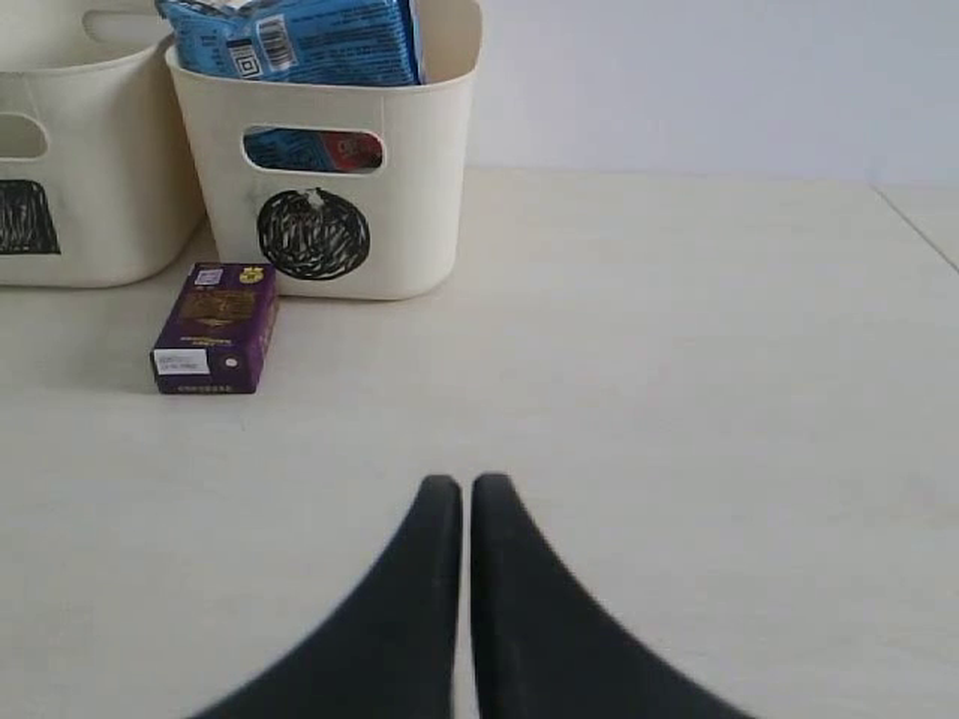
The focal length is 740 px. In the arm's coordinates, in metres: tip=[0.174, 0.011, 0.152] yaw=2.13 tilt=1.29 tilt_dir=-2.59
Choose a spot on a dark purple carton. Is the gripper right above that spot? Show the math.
Dark purple carton: at (212, 348)
Where the gripper would land: below the image
Offset right in the image ≈ -0.131 m
Offset up in the image ≈ 0.226 m
Image right, in the arm's axes = (cos(yaw), sin(yaw)) = (cos(2.13), sin(2.13)) = (-0.531, 0.848)
Image up, in the arm's axes = (-sin(yaw), cos(yaw)) = (-0.848, -0.531)
Move = offset right × image right + offset up × image up = -0.131 × (-0.531, 0.848) + 0.226 × (-0.848, -0.531) = (-0.122, -0.231) m
New position = tip + move = (0.174, 0.011) + (-0.122, -0.231) = (0.052, -0.220) m
Distance to move = √((-0.122)² + (-0.231)²) = 0.261 m
Lined up (within 0.02 m)? 0.261 ≥ 0.02, so no
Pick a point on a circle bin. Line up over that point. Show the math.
Circle bin: at (397, 210)
Where the gripper would land: below the image
Offset right in the image ≈ -0.041 m
Offset up in the image ≈ 0.311 m
Image right, in the arm's axes = (cos(yaw), sin(yaw)) = (cos(2.13), sin(2.13)) = (-0.531, 0.848)
Image up, in the arm's axes = (-sin(yaw), cos(yaw)) = (-0.848, -0.531)
Move = offset right × image right + offset up × image up = -0.041 × (-0.531, 0.848) + 0.311 × (-0.848, -0.531) = (-0.242, -0.200) m
New position = tip + move = (0.174, 0.011) + (-0.242, -0.200) = (-0.068, -0.189) m
Distance to move = √((-0.242)² + (-0.200)²) = 0.314 m
Lined up to begin with (within 0.02 m)? 0.314 ≥ 0.02, so no
